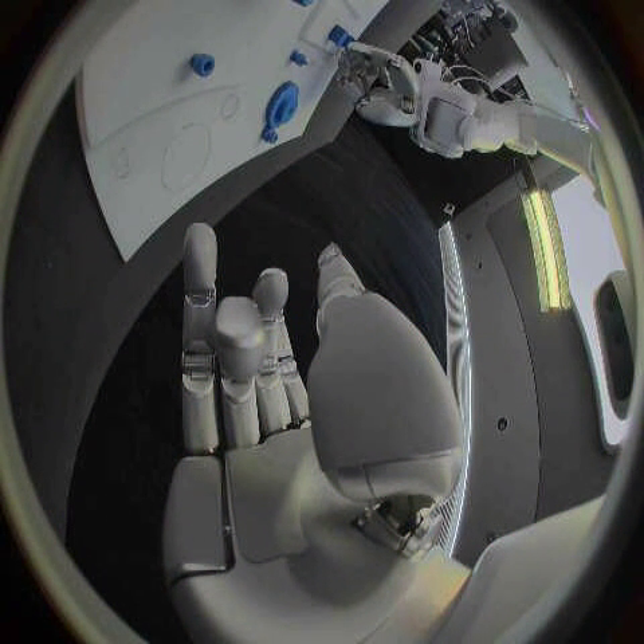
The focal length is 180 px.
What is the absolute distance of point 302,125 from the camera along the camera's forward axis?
287 millimetres

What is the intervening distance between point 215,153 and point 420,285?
2.115 metres

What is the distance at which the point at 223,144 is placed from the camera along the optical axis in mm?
157

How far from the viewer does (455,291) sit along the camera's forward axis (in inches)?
87.03

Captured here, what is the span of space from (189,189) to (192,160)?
3.5 centimetres

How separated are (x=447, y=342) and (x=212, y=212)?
8.623 feet

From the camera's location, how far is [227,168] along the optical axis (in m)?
0.198

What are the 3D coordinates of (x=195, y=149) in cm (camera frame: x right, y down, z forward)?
(-12.3, -13.9, 12.6)

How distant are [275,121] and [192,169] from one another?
0.427 feet

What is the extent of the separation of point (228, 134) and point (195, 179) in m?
0.057

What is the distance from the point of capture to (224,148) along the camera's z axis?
16.4 centimetres

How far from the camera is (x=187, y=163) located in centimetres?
12.9

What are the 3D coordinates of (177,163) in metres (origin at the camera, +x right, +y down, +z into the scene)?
(-0.134, -0.122, 0.117)

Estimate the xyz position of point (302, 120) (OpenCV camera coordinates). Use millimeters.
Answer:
(-28, -316, 269)

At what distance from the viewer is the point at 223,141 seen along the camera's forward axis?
15.3cm

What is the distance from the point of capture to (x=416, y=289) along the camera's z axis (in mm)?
1739

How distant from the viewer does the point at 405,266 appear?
5.538 ft
